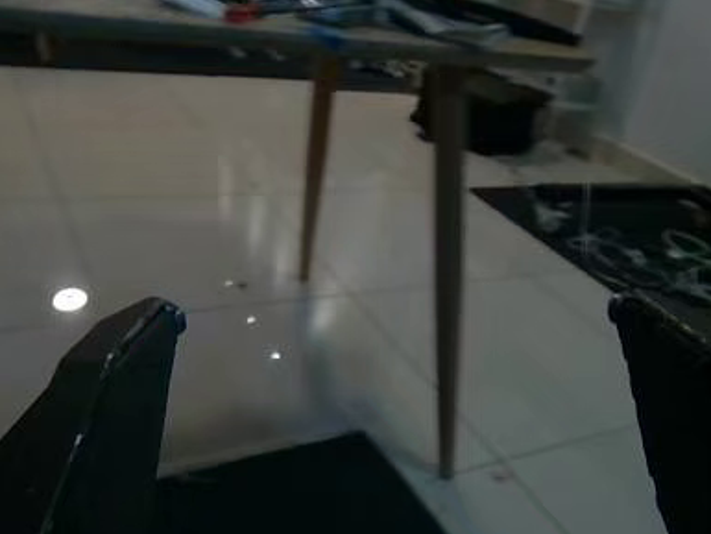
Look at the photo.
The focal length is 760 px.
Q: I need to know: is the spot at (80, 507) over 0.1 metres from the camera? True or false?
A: false
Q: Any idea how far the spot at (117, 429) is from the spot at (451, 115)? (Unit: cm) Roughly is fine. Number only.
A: 98
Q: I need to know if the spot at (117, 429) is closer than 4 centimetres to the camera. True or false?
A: false
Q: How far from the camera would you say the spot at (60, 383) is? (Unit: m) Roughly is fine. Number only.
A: 0.08
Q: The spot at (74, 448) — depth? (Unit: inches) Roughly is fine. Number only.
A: 3
